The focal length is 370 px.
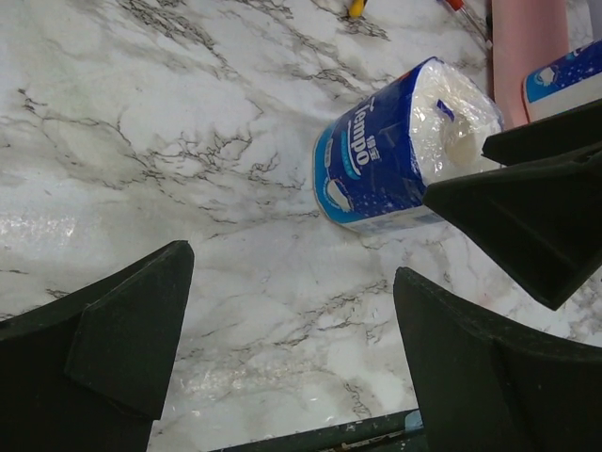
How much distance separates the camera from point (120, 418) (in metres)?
0.093

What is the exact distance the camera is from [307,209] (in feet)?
1.018

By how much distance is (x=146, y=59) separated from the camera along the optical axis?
0.846 ft

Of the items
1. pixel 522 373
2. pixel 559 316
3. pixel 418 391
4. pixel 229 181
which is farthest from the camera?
pixel 559 316

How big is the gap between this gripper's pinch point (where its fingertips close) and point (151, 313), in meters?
0.055

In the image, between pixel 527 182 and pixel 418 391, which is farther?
pixel 527 182

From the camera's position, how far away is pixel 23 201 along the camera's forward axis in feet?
0.687

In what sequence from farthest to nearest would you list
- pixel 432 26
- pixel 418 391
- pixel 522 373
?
pixel 432 26 → pixel 418 391 → pixel 522 373

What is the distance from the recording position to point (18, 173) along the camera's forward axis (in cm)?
21.0

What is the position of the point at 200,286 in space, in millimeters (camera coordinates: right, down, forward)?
(-71, 39, 255)

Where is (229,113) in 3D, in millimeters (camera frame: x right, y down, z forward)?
(-57, -91, 285)

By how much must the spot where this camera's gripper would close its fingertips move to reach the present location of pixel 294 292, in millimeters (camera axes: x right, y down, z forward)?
(0, 30, 144)

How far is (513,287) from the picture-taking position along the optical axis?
45.0cm

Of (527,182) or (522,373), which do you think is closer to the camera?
(522,373)

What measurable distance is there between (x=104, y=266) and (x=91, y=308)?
0.155m

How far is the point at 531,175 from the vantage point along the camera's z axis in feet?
0.483

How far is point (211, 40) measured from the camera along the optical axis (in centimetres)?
28.6

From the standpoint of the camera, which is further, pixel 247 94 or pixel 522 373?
pixel 247 94

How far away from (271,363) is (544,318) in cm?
39.7

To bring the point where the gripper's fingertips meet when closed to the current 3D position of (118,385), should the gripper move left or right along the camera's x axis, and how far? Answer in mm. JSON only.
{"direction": "left", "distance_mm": 40}

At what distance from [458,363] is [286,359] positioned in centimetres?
21.0

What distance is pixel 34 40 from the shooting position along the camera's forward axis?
0.735 ft

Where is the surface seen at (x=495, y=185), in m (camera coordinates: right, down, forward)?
(0.086, -0.020, 0.164)

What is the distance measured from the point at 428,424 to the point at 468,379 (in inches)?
1.35

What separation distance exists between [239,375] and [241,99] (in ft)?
0.687

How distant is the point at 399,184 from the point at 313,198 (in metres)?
0.094

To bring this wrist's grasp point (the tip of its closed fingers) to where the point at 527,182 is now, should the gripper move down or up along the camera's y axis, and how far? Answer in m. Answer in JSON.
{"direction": "up", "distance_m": 0.039}
